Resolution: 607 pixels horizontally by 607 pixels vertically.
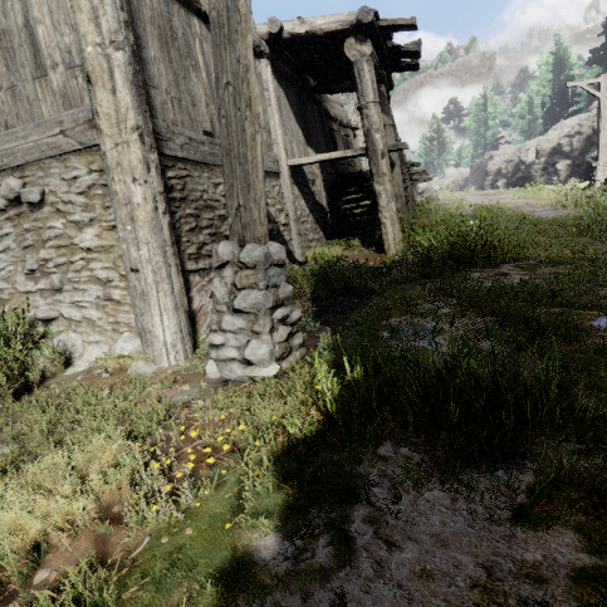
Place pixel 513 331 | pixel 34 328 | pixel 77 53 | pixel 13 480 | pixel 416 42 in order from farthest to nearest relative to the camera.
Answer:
pixel 416 42 > pixel 34 328 > pixel 77 53 > pixel 513 331 > pixel 13 480

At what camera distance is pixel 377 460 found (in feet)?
7.52

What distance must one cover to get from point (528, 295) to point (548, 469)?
10.6 ft

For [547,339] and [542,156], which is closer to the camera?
[547,339]

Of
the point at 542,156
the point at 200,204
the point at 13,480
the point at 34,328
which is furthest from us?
the point at 542,156

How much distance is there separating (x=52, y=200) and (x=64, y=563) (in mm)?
3933

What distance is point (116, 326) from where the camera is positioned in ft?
14.7

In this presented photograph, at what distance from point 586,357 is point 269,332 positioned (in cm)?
257

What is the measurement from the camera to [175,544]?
2.07m

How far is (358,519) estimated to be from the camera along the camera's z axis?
198 cm

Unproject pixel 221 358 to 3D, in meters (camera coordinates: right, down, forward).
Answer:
(-0.79, 0.52, 3.85)

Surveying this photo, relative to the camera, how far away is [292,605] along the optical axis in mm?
1640

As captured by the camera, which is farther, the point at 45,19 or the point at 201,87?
the point at 201,87

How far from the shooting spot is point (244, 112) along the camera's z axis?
3.51 metres

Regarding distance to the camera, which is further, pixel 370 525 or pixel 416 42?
pixel 416 42

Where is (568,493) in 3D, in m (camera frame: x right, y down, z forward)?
(1.24, 0.88, 2.01)

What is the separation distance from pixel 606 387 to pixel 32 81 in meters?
6.17

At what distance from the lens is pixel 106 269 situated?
4404 millimetres

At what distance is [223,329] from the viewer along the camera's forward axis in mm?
3815

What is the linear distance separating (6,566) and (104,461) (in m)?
0.67

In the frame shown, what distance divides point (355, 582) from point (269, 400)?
178 centimetres

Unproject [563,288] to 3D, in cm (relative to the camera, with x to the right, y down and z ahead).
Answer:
(305, -20, 486)

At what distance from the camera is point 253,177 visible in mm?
3661
